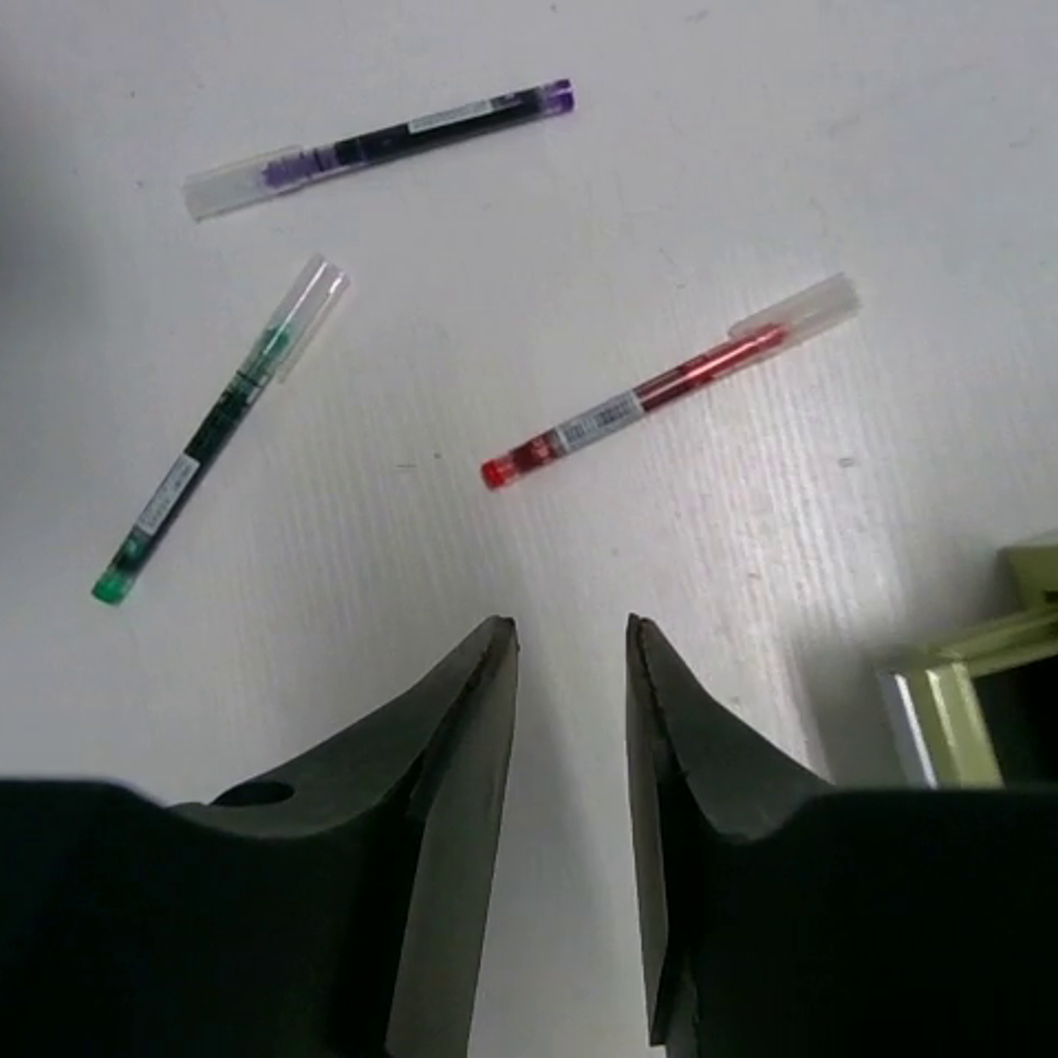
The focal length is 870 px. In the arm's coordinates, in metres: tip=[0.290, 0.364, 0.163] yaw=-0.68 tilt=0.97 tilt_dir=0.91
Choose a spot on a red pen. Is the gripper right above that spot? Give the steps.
Red pen: at (829, 303)
Spot straight below the gripper: (599, 624)
Gap right in the image ≈ 0.078 m
Gap up in the image ≈ 0.111 m
Image right, in the arm's axes = (cos(yaw), sin(yaw)) = (cos(-0.68), sin(-0.68)) = (0.778, -0.629)
Image up, in the arm's axes = (-sin(yaw), cos(yaw)) = (0.629, 0.778)
Move = gap right × image right + gap up × image up = 0.078 × (0.778, -0.629) + 0.111 × (0.629, 0.778) = (0.131, 0.037) m
Goal = tip + move = (0.290, 0.364) + (0.131, 0.037) = (0.421, 0.401) m
Length of the move = √(0.131² + 0.037²) = 0.136 m
Lined up (within 0.02 m)? 0.136 ≥ 0.02, so no
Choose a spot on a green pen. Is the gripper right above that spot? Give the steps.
Green pen: at (320, 285)
Spot straight below the gripper: (599, 624)
Gap right in the image ≈ -0.100 m
Gap up in the image ≈ 0.119 m
Image right, in the arm's axes = (cos(yaw), sin(yaw)) = (cos(-0.68), sin(-0.68)) = (0.778, -0.629)
Image up, in the arm's axes = (-sin(yaw), cos(yaw)) = (0.629, 0.778)
Move = gap right × image right + gap up × image up = -0.100 × (0.778, -0.629) + 0.119 × (0.629, 0.778) = (-0.003, 0.155) m
Goal = tip + move = (0.290, 0.364) + (-0.003, 0.155) = (0.287, 0.519) m
Length of the move = √((-0.003)² + 0.155²) = 0.155 m
Lined up (within 0.02 m)? 0.155 ≥ 0.02, so no
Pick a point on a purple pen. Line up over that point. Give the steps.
Purple pen: at (236, 186)
Spot straight below the gripper: (599, 624)
Gap right in the image ≈ -0.132 m
Gap up in the image ≈ 0.155 m
Image right, in the arm's axes = (cos(yaw), sin(yaw)) = (cos(-0.68), sin(-0.68)) = (0.778, -0.629)
Image up, in the arm's axes = (-sin(yaw), cos(yaw)) = (0.629, 0.778)
Move = gap right × image right + gap up × image up = -0.132 × (0.778, -0.629) + 0.155 × (0.629, 0.778) = (-0.005, 0.204) m
Goal = tip + move = (0.290, 0.364) + (-0.005, 0.204) = (0.285, 0.568) m
Length of the move = √((-0.005)² + 0.204²) = 0.204 m
Lined up before moving (within 0.02 m)? 0.204 ≥ 0.02, so no
